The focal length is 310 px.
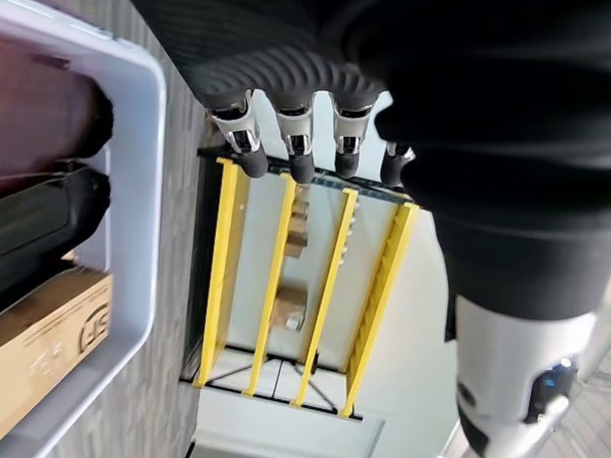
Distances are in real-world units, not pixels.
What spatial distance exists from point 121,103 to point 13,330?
0.288 meters

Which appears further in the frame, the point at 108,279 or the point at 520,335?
the point at 108,279

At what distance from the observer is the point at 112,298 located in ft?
1.657

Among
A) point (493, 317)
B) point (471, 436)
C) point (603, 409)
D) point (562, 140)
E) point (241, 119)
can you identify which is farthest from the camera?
point (603, 409)

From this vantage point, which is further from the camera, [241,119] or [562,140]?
[241,119]

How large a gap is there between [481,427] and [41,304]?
1.510 feet

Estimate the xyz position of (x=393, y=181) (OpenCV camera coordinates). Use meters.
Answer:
(0.053, -0.028, 0.186)

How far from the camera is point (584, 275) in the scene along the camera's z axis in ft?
0.195

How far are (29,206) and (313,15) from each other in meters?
0.396

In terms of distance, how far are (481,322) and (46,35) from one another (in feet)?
1.232

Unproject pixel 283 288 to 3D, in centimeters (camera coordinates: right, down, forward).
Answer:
(-11.8, 31.4, 162.8)

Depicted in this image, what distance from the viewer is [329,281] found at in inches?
54.09

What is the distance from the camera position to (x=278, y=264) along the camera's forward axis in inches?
55.97

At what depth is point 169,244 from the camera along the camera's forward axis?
1.275 metres

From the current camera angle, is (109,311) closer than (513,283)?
No

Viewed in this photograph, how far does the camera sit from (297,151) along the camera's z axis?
0.181 metres

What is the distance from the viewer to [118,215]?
1.536 feet

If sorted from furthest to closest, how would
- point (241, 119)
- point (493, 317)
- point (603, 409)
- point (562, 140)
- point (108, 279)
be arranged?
point (603, 409)
point (108, 279)
point (241, 119)
point (493, 317)
point (562, 140)

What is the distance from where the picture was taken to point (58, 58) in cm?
33.6

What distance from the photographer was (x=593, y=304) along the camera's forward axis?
63mm

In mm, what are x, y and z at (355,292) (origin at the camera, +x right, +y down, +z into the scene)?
(270, 342, 1648)

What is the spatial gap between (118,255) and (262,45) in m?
0.496

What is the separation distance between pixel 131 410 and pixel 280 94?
1.483m
